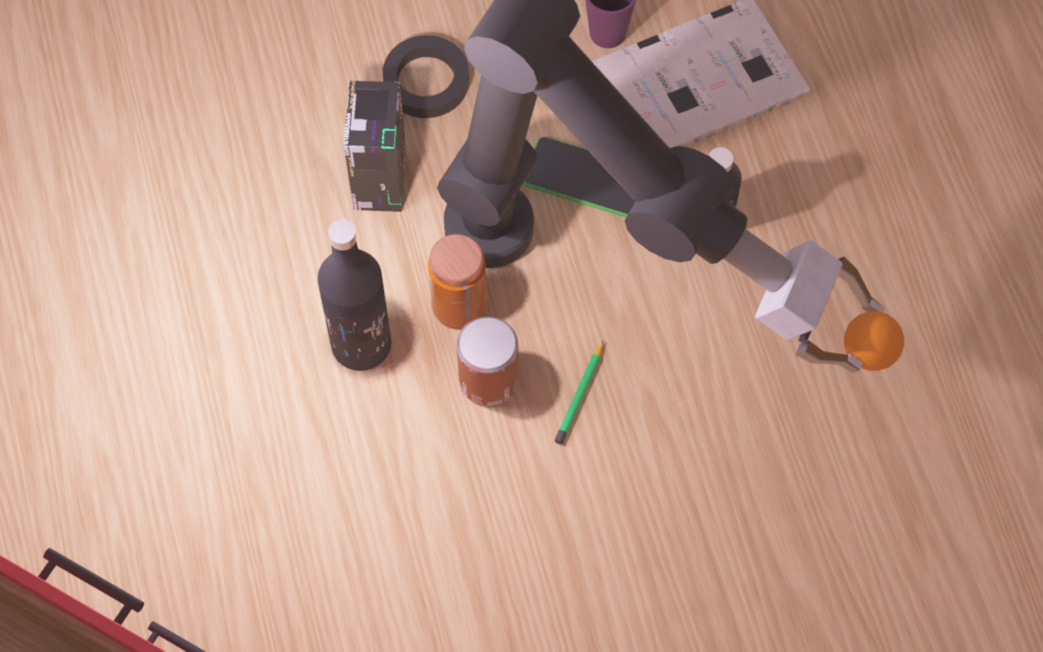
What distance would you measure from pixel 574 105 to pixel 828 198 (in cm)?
58.6

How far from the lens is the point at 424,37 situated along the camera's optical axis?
2.642m

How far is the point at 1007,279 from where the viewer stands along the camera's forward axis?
251.8cm

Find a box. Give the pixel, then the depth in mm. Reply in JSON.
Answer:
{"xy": [375, 145], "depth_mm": 2409}

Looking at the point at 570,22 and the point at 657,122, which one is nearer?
the point at 570,22

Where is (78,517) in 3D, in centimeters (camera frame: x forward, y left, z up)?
(238.0, 53.3, -23.1)

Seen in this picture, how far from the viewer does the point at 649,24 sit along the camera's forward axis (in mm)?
2680

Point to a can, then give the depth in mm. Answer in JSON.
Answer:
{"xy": [487, 360], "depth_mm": 2348}

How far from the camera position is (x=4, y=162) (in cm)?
258.7

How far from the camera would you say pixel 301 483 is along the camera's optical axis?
94.47 inches

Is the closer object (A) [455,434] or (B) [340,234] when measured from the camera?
(B) [340,234]

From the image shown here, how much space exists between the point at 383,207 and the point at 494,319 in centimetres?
27.1

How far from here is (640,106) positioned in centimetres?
261.2

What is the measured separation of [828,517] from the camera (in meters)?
2.382

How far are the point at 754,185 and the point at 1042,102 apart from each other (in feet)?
1.345

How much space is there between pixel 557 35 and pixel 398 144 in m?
0.444

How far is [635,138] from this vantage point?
2123 mm

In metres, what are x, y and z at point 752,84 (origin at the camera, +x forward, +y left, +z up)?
(2.626, -0.307, 0.321)

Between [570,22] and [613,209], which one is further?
[613,209]
